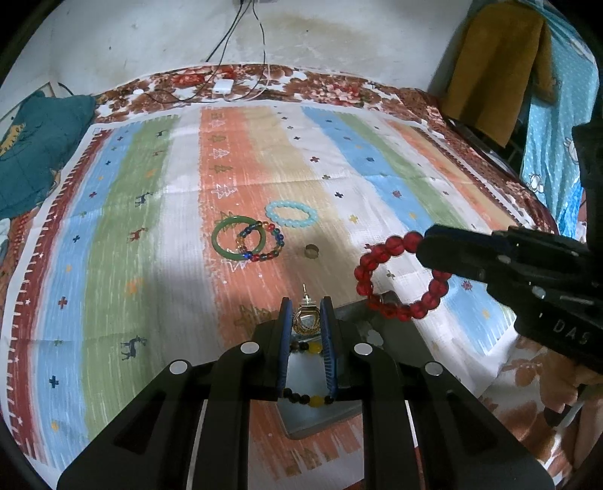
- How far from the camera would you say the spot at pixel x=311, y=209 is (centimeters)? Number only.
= 36.1
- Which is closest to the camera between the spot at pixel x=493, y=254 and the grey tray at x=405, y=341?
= spot at pixel x=493, y=254
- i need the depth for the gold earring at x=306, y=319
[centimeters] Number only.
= 12.7
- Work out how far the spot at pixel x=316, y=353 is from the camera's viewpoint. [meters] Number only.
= 0.224
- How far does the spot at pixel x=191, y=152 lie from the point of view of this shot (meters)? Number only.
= 0.404
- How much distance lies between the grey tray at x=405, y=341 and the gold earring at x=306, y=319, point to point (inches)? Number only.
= 5.2
